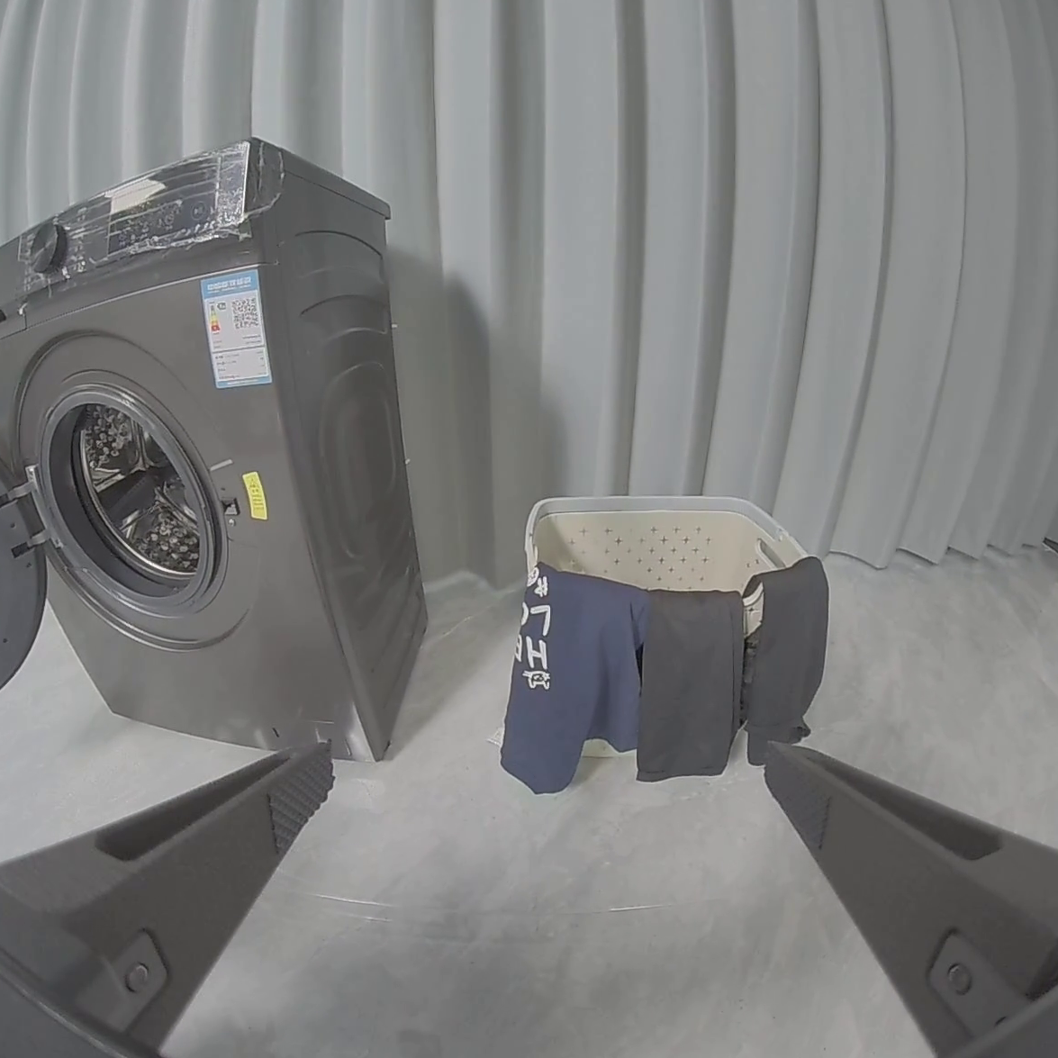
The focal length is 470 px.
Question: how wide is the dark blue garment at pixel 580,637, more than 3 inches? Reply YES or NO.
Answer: YES.

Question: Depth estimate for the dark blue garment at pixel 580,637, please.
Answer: It's 53.3 centimetres away.

